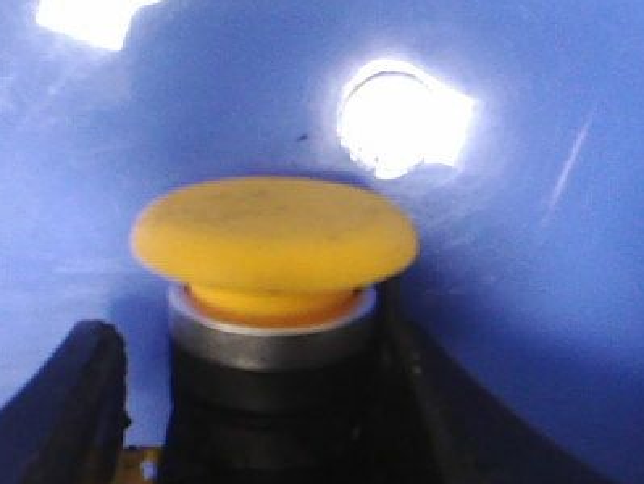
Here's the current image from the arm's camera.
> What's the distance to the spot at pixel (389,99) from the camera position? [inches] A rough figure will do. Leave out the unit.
5
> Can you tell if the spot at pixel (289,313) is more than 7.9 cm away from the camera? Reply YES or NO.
YES.
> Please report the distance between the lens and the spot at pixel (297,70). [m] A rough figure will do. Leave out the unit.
0.12
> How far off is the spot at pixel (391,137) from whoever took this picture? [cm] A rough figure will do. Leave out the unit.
13
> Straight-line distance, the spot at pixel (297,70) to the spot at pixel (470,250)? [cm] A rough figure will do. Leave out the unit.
4
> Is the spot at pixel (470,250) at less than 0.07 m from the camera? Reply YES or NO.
NO.
